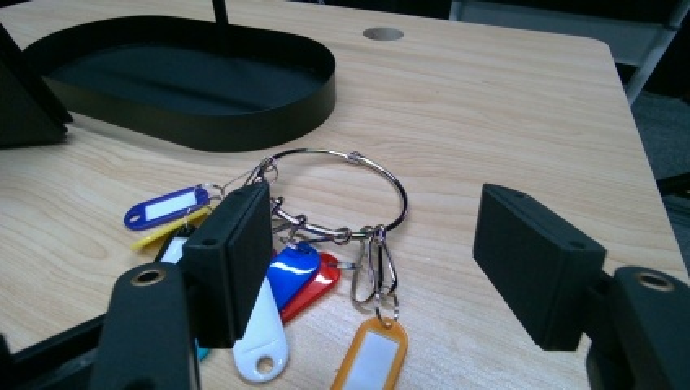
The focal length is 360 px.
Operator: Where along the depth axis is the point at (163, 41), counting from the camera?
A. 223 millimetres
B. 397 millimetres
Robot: B.
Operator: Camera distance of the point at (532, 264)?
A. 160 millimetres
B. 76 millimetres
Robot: B.
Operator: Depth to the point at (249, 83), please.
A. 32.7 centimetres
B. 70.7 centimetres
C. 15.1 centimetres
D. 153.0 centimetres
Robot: A.
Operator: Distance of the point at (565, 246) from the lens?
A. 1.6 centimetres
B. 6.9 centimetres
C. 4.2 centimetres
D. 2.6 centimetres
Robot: B.
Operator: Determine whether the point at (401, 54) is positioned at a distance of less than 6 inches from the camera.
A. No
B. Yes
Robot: A.
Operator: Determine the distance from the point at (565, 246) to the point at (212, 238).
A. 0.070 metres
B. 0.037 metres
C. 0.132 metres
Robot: A.
